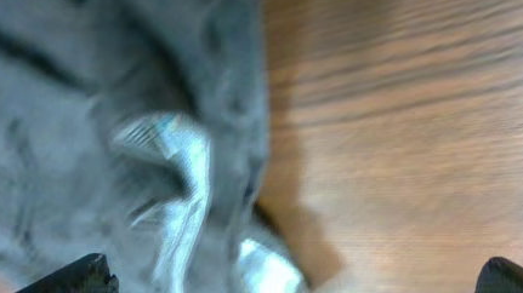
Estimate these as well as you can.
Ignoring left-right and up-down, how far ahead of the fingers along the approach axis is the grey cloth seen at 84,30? 9.5 centimetres
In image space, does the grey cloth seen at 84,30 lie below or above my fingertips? above
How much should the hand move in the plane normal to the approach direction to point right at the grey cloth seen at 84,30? left 8.9 centimetres / up 4.1 centimetres
